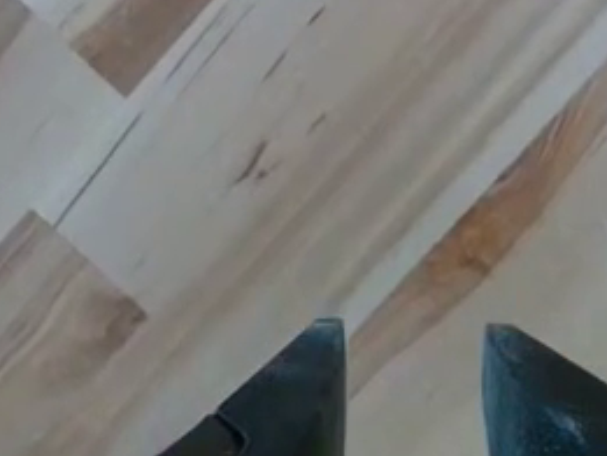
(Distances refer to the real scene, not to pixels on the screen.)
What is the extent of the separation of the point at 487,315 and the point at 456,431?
0.107ft

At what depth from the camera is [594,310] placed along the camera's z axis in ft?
0.64

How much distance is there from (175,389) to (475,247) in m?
0.09

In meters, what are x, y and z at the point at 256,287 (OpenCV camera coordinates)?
(-0.012, 0.016, 0.204)

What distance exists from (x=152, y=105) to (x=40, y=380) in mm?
81

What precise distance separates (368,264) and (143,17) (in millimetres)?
89

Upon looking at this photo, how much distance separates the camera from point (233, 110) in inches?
7.98

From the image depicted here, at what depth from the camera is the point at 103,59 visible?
0.675 ft

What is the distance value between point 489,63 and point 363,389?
93mm

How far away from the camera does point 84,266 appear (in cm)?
20.9

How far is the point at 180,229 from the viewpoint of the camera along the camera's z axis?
20.6 centimetres

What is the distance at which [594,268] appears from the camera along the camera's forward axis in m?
0.19

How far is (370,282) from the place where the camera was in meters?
0.20

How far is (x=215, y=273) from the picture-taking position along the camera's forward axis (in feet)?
0.67

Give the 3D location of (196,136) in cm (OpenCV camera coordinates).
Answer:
(-2.8, -2.5, 20.4)

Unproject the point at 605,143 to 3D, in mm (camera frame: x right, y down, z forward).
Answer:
(79, -22, 192)

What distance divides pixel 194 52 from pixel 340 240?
0.06 m

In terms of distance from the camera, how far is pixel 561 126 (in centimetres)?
19.3
